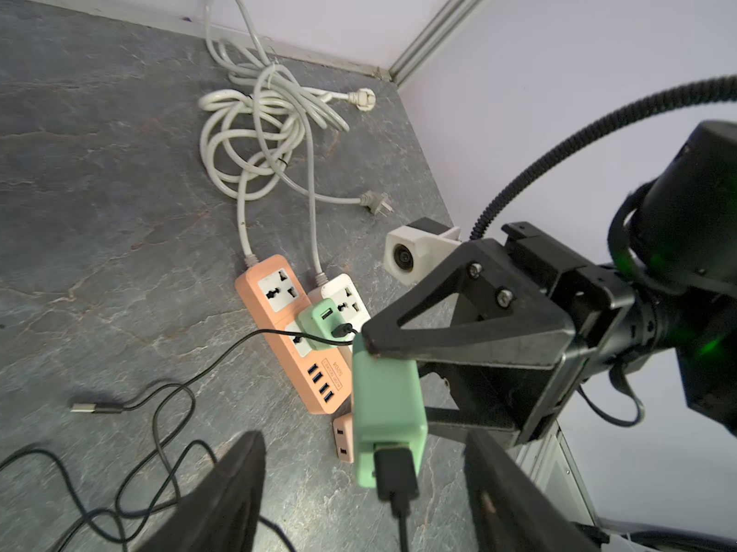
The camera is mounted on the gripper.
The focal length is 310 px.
Do you need to move left to be aligned with the orange power strip at <268, 286>? Return JSON.
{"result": true}

What left-right and up-down translation of the end effector aligns it with the green adapter at <388, 397>, leaving depth alone? (in m) Return JSON. Count right and down as positive.
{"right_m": 0.010, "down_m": -0.002}

In the approach direction, what's the distance between the fingertips and the green adapter at <388, 397>? (in m) Return JSON.
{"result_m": 0.016}

Along the gripper's pointing direction, would the orange power strip at <268, 286> lie beyond a 0.26 m advance? Return JSON.
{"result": false}

